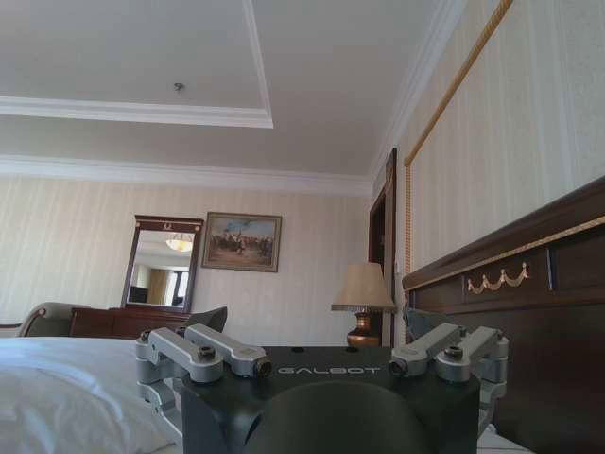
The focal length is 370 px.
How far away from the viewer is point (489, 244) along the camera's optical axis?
3.551 ft

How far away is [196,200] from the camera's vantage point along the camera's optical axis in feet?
13.192

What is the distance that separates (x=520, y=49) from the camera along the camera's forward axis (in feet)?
3.601

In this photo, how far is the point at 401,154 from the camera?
104.34 inches

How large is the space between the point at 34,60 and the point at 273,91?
1757 millimetres

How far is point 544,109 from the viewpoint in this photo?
0.952 m

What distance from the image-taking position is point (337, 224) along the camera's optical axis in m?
3.909

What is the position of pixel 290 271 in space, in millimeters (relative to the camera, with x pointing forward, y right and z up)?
(3798, -76, -436)

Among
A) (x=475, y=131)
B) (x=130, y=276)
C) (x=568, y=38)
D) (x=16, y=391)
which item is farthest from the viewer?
(x=130, y=276)

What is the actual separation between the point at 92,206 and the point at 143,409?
3.801 metres

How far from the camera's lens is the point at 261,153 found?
11.936 feet

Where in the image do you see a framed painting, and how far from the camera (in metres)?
(240, 242), 3.881 metres

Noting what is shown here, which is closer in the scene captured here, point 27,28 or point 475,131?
point 475,131

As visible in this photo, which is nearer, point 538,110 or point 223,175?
point 538,110

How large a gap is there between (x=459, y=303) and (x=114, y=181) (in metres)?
3.903

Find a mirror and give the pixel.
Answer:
(162, 264)

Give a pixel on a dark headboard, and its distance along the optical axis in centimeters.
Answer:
[530,302], 87.9 centimeters

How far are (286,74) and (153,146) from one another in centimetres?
180.1

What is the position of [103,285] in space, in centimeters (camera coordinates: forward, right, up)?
(381.6, -201.6, -57.9)

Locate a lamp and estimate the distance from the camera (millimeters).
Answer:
(364, 298), 2329 millimeters

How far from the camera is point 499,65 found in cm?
122.6
